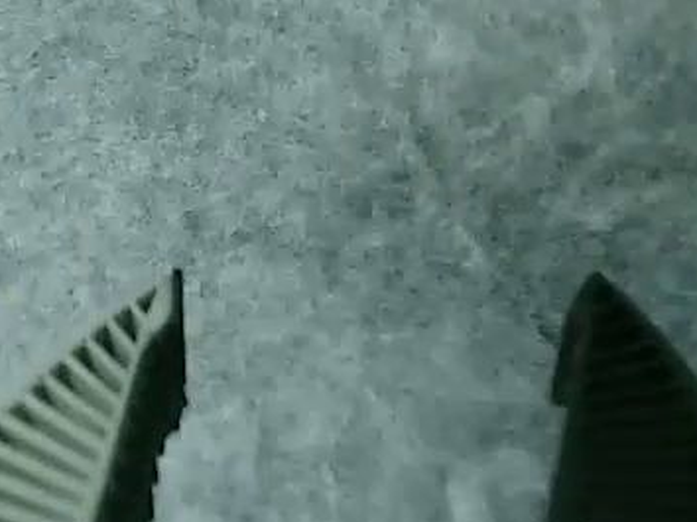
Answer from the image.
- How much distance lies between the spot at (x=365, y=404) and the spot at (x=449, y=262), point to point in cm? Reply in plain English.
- Around 3.4cm.
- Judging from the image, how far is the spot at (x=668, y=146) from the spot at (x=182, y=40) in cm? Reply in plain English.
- 10.2cm
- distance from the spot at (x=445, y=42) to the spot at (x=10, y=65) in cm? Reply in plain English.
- About 9.7cm.
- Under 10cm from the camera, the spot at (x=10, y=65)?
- No.
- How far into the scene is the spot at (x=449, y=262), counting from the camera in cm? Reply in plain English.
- It's 18.5cm away.
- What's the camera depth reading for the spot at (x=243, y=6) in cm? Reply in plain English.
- Roughly 18.7cm from the viewpoint.
